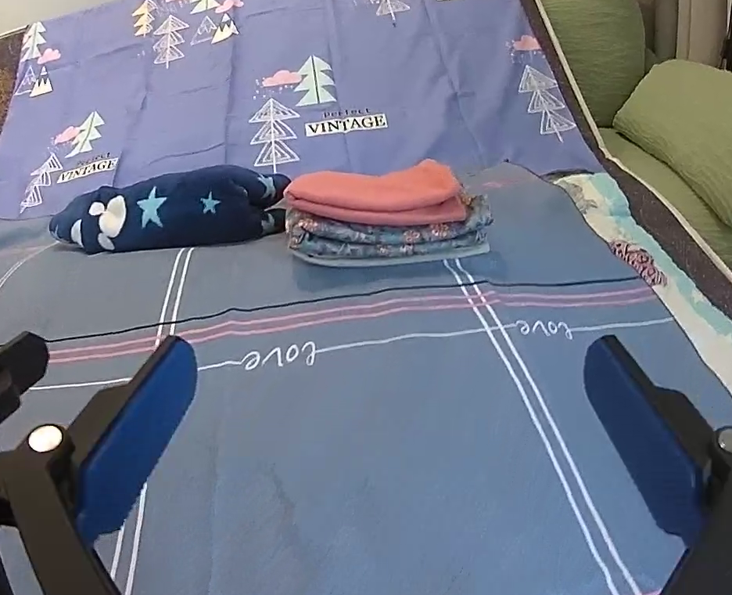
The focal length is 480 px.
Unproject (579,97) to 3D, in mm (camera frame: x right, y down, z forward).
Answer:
(498, -447, 965)

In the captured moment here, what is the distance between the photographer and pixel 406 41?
1.009 meters

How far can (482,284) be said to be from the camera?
49.4cm

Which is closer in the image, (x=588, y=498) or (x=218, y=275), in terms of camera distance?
(x=588, y=498)

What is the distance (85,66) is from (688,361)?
4.801 feet

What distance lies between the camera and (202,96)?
97.5 centimetres

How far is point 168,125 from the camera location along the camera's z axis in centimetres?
94.9

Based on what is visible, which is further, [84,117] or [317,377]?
[84,117]

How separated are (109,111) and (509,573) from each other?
3.992 feet

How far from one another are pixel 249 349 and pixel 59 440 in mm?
357

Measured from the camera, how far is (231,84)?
983mm

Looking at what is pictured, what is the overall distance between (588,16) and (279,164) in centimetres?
91.0

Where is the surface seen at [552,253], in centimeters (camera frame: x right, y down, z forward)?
(22.9, -4.9, 56.0)

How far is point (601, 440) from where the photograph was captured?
33.6cm

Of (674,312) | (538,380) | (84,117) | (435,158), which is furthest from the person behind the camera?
(84,117)

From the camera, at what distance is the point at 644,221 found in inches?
26.88

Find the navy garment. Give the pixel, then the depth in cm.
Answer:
[170, 214], 59.8 cm

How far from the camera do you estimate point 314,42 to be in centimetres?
101.6
